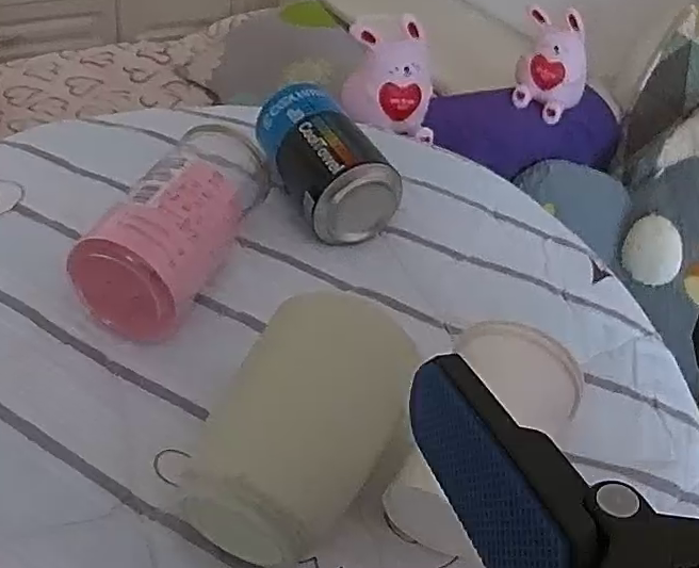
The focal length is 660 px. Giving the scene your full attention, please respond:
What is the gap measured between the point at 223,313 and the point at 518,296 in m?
0.195

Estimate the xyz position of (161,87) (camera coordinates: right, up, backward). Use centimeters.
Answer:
(-42.7, 45.3, -142.5)

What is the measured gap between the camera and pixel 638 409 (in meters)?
0.373

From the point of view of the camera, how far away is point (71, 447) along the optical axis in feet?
0.949

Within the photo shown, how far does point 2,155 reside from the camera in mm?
438

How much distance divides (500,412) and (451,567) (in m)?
0.217

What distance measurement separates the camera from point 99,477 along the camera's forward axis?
0.926ft

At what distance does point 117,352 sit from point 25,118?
113.9cm

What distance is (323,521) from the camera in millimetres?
252

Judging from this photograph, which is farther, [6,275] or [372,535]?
[6,275]

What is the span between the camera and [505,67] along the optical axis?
1.359 metres

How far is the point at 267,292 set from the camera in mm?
396

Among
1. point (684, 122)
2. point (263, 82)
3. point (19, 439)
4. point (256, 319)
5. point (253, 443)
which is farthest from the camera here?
point (263, 82)

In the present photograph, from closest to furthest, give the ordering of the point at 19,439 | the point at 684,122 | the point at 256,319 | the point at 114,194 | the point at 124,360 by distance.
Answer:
1. the point at 19,439
2. the point at 124,360
3. the point at 256,319
4. the point at 114,194
5. the point at 684,122

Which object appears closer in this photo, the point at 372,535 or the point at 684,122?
the point at 372,535

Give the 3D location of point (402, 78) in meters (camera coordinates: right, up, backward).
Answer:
(0.073, 0.248, -0.790)

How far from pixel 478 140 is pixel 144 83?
89.1 centimetres

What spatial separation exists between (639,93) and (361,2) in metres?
0.821

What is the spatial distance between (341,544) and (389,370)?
82 millimetres

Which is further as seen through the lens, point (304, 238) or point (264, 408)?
point (304, 238)

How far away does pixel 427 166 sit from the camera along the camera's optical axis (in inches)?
20.69

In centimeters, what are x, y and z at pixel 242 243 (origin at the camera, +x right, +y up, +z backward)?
(-7.0, 2.6, -42.3)

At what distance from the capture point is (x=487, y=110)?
0.934 m
